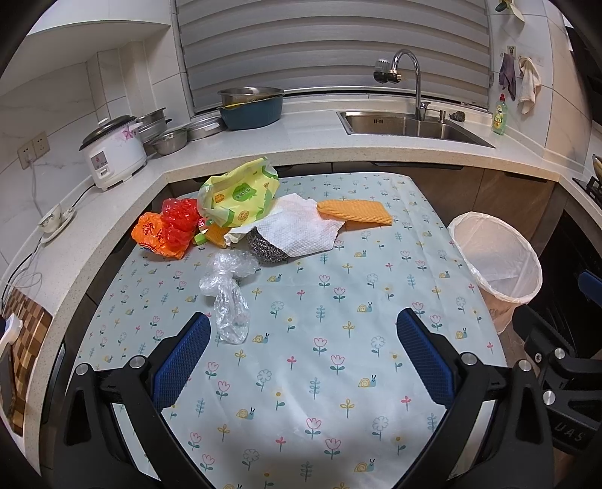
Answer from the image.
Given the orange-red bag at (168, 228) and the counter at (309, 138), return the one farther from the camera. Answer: the counter
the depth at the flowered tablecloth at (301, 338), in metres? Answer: 0.261 metres
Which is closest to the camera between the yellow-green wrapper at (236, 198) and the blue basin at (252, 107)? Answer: the yellow-green wrapper
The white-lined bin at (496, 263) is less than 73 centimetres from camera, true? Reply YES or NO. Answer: YES
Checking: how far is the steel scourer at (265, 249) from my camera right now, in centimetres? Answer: 33.8 centimetres
